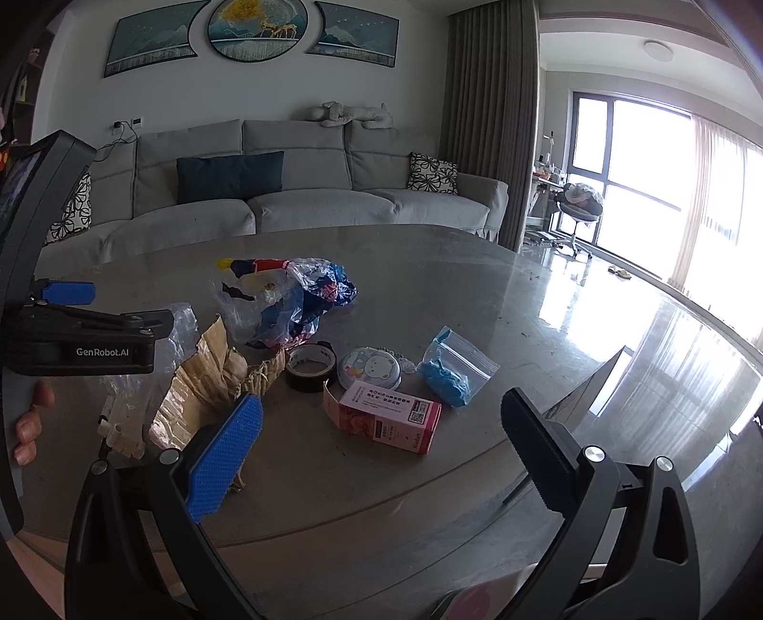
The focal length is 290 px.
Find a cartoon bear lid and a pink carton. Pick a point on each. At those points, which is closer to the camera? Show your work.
Cartoon bear lid: at (375, 366), depth ≈ 24.8 cm
Pink carton: at (385, 416), depth ≈ 18.3 cm
Depths: 18.3 < 24.8
Closer: pink carton
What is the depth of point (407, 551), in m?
0.413
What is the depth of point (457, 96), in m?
2.025
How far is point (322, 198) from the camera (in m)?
1.343
